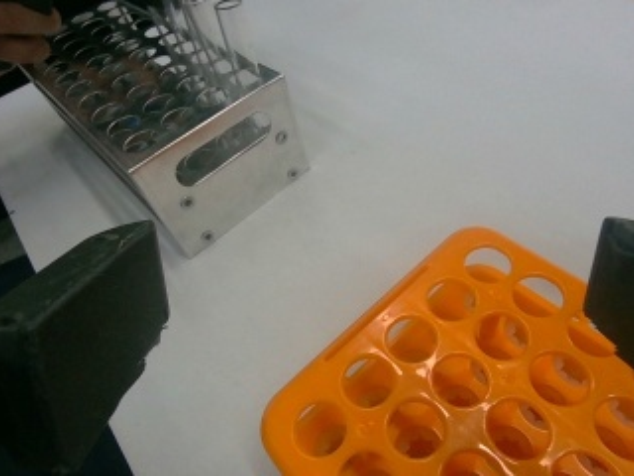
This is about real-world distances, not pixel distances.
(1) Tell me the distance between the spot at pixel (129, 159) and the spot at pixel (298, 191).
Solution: Estimated: 10.6 centimetres.
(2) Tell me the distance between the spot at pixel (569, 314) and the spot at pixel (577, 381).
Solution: Estimated: 2.4 centimetres.
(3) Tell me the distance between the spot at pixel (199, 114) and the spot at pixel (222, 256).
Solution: Estimated: 8.4 centimetres.
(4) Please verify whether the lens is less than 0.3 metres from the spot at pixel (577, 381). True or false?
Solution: true
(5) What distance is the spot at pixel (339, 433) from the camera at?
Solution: 14.4 centimetres, roughly.
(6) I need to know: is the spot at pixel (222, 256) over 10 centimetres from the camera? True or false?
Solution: true
